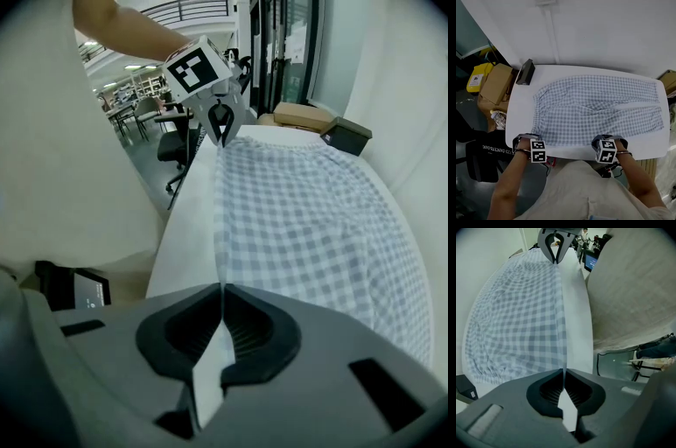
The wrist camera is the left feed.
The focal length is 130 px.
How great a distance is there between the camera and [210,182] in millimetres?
253

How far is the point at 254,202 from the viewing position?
0.684 ft

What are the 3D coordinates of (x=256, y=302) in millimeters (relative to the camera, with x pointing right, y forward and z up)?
(21, 77, -51)

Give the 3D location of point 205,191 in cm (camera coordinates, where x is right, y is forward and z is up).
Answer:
(-3.3, 24.0, 6.1)

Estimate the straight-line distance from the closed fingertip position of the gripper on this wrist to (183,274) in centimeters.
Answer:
7.3

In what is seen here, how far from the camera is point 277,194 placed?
0.22 meters

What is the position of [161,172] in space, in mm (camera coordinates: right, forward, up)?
(-794, 1519, 646)

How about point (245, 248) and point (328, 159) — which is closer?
point (245, 248)

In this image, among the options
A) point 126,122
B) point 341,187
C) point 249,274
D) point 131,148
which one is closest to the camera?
point 249,274

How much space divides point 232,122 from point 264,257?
243mm

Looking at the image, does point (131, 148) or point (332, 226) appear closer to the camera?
point (332, 226)

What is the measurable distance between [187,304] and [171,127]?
329.8cm

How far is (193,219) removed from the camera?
8.16 inches

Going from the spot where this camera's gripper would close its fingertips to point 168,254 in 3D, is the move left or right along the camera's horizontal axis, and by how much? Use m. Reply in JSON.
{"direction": "left", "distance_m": 0.073}

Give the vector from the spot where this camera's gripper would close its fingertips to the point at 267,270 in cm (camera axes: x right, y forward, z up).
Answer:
(5.9, 4.6, -0.7)

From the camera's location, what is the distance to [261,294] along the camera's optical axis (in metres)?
0.09

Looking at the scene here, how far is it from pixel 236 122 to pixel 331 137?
1.225 feet

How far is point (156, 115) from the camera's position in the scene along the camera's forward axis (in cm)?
195.5

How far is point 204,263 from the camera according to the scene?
0.556ft

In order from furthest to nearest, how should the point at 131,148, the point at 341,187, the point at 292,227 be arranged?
the point at 131,148 > the point at 341,187 > the point at 292,227

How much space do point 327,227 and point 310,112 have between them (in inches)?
24.09

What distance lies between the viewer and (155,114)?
1924 mm

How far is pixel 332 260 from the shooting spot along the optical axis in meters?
0.15

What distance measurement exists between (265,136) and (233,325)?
1.585 feet

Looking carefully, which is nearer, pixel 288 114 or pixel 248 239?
pixel 248 239

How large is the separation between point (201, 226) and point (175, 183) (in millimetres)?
1345

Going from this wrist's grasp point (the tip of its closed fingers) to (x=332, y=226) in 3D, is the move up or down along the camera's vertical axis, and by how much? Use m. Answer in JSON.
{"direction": "up", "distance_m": 0.045}
